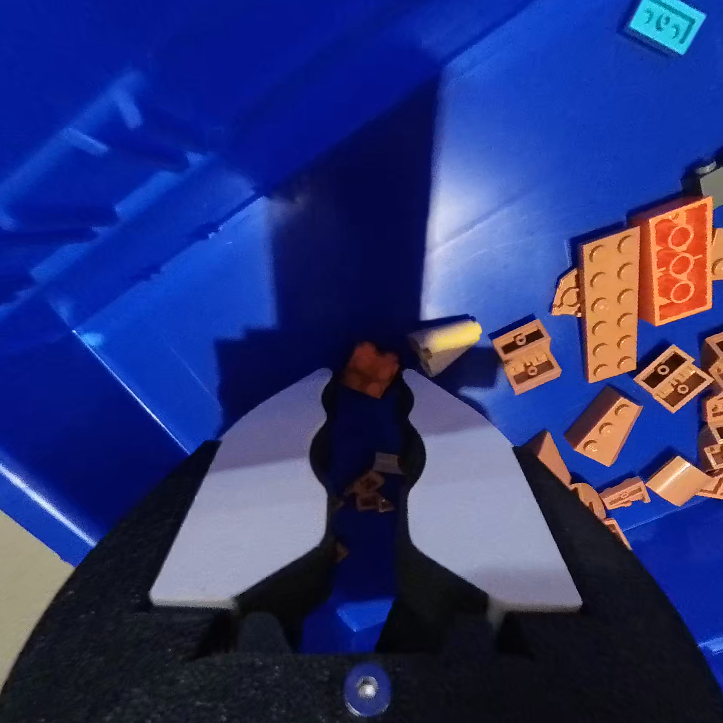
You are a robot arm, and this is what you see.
What's the distance from my viewpoint to the surface at (538, 271)?
A. 36 mm
B. 132 mm
C. 19 mm
D. 69 mm
B. 132 mm
Is the separation between the surface at (721, 77) and the camera under 200 mm?
A. No
B. Yes
B. Yes
Out of the surface at (518, 466) and the surface at (465, 343), which is closer in?
A. the surface at (518, 466)
B. the surface at (465, 343)
A. the surface at (518, 466)
camera to the surface at (631, 57) distance pls
A. 69 mm
B. 112 mm
C. 185 mm
B. 112 mm
What depth would a depth sensor at the camera report for the surface at (269, 258)?
A. 264 mm
B. 525 mm
C. 133 mm
D. 67 mm
C. 133 mm
how far between the surface at (538, 271) and the surface at (465, 343)
A. 49 mm
B. 20 mm
C. 32 mm
C. 32 mm
